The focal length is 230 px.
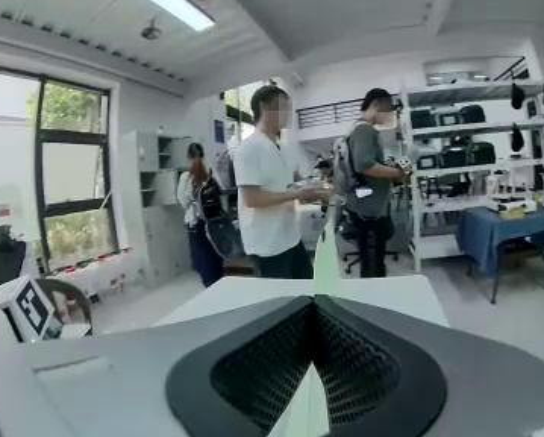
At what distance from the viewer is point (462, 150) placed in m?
1.76

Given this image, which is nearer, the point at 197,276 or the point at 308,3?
the point at 308,3

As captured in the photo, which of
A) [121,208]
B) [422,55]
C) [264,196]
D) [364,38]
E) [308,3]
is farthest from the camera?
[422,55]

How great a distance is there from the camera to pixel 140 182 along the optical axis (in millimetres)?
2599

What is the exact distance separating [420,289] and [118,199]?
133.98 inches

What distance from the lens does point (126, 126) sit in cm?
279.2

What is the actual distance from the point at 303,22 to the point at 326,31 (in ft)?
1.17

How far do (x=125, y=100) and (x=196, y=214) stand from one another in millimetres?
1956

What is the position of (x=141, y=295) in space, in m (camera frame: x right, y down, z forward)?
(-1.506, 0.893, 2.550)

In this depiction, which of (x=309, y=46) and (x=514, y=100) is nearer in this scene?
(x=514, y=100)

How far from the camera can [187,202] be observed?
2.49m

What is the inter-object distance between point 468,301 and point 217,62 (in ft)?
13.58

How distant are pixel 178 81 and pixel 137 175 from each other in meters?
1.90

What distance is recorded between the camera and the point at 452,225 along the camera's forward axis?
2428mm

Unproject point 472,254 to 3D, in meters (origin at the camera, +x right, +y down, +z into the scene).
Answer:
(1.525, 0.333, 1.384)

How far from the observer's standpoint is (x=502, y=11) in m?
1.18

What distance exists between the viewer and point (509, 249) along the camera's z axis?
52.31 inches

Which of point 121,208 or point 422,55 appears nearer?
point 121,208

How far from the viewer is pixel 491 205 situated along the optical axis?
134.7 centimetres

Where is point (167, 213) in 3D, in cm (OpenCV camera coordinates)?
(-137.2, -4.7, 299.2)

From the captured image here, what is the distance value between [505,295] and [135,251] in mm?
3822

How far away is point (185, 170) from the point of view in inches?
123.24

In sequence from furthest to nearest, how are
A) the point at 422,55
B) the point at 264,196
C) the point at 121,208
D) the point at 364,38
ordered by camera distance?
the point at 422,55
the point at 121,208
the point at 364,38
the point at 264,196
